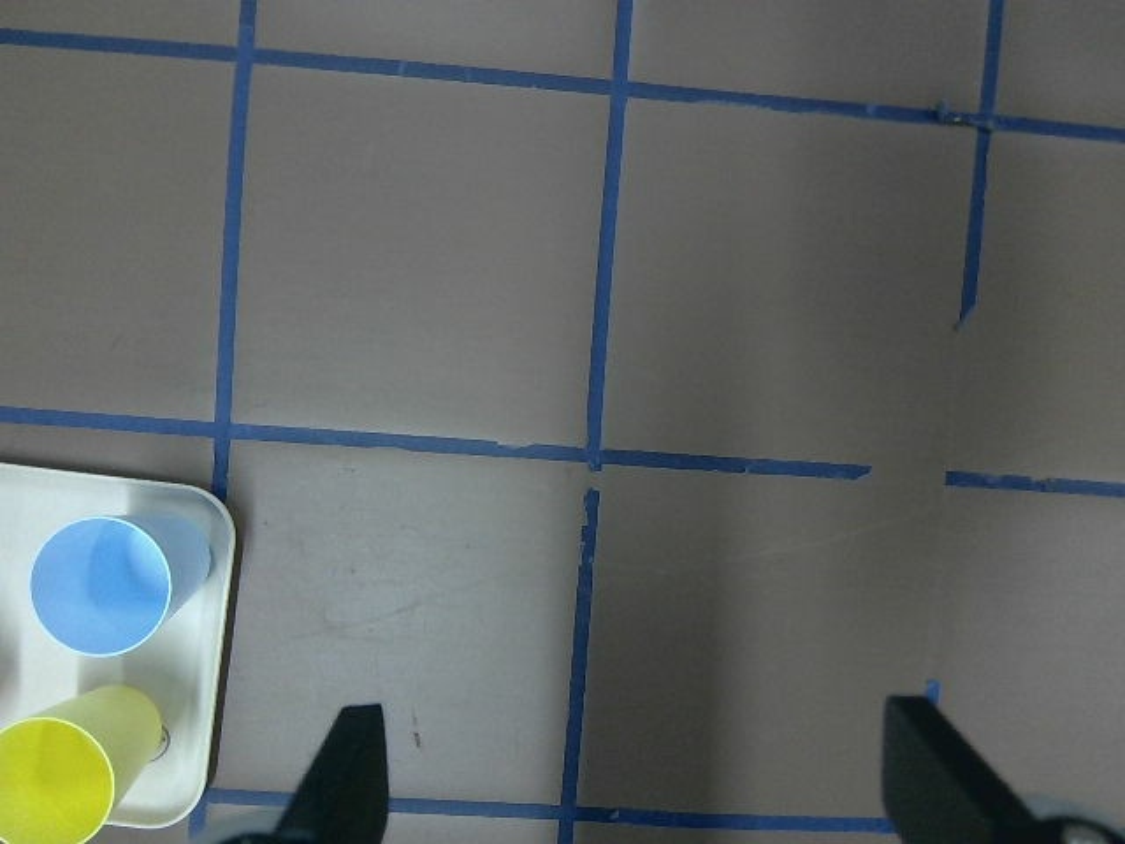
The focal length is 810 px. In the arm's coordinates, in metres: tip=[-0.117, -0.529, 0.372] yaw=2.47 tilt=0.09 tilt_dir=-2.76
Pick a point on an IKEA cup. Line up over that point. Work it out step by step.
IKEA cup: at (111, 575)
Going straight down, the gripper lands at: (561, 497)
Error right in the picture ≈ -0.262 m
Error up in the picture ≈ -0.036 m
Picture right, in the arm's axes = (cos(yaw), sin(yaw)) = (cos(2.47), sin(2.47)) = (-0.783, 0.622)
Picture up, in the arm's axes = (-sin(yaw), cos(yaw)) = (-0.622, -0.783)
Move = error right * picture right + error up * picture up = -0.262 * (-0.783, 0.622) + (-0.036) * (-0.622, -0.783) = (0.228, -0.135) m
Goal = tip + move = (-0.117, -0.529) + (0.228, -0.135) = (0.111, -0.664) m
Length of the move = sqrt(0.228^2 + (-0.135)^2) = 0.265 m
Lined up before the move (within 0.02 m)? 0.265 >= 0.02, so no
